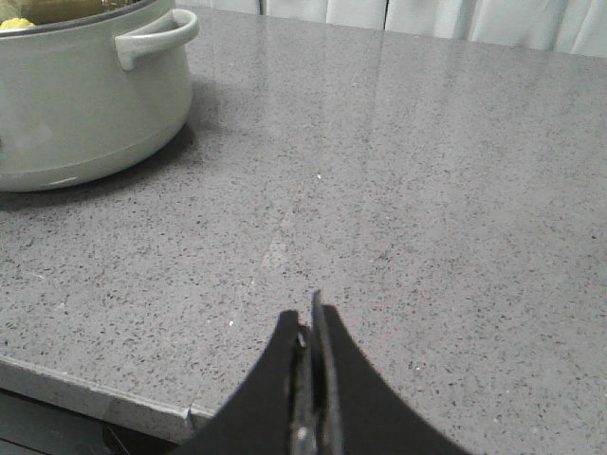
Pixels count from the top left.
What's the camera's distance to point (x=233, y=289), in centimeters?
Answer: Close to 31.3 cm.
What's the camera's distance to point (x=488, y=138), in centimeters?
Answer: Close to 47.9 cm.
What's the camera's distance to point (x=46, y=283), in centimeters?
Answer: Close to 31.1 cm.
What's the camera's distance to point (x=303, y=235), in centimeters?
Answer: Close to 35.6 cm.
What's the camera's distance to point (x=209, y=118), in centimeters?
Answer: Close to 48.8 cm.
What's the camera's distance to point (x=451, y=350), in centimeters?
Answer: Close to 28.3 cm.
